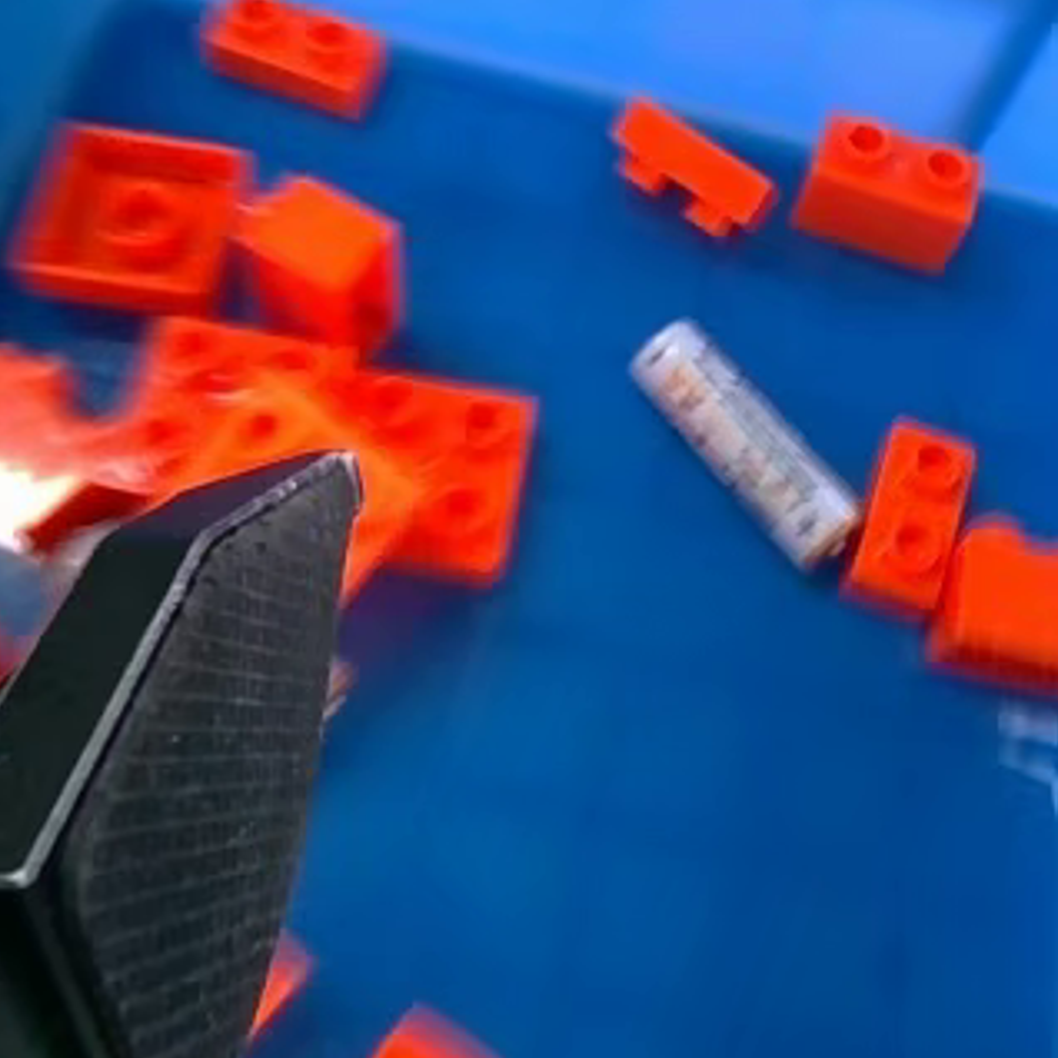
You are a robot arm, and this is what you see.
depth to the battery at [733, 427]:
9 inches
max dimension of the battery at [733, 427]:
2 inches
